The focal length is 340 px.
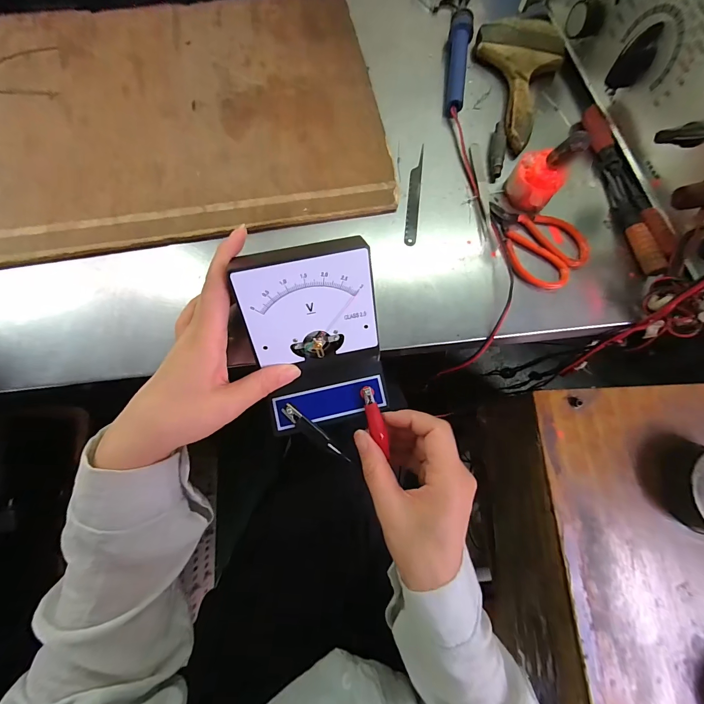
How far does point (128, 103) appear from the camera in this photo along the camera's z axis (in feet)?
1.137

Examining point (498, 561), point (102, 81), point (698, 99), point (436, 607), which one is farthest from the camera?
point (498, 561)

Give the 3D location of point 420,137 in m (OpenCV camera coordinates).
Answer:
(0.075, -0.235, 0.364)

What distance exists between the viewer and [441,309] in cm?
31.4

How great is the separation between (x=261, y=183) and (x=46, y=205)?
0.652ft

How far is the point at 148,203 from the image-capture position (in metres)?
0.322

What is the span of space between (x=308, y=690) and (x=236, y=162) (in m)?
0.504

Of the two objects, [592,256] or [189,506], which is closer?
[189,506]

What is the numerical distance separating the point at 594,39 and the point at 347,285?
42.6 centimetres

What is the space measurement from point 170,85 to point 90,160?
118mm

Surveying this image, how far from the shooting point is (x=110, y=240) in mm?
311

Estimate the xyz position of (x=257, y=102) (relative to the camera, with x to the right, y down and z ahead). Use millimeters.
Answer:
(-101, -266, 353)

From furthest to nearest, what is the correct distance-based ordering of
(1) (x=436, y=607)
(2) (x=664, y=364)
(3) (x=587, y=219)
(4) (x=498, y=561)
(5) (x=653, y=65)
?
1. (2) (x=664, y=364)
2. (4) (x=498, y=561)
3. (3) (x=587, y=219)
4. (5) (x=653, y=65)
5. (1) (x=436, y=607)

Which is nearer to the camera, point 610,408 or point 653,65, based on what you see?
point 653,65

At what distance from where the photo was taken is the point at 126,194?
0.324m

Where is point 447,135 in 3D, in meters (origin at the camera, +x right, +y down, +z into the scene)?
(0.105, -0.238, 0.364)

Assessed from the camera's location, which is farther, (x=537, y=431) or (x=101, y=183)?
(x=537, y=431)

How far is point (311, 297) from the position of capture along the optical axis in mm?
238

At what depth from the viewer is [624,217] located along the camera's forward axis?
1.141ft

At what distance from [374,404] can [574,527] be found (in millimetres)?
297

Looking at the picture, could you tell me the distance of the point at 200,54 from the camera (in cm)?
36.7

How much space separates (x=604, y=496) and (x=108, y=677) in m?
0.484

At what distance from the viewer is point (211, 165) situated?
33.4 centimetres
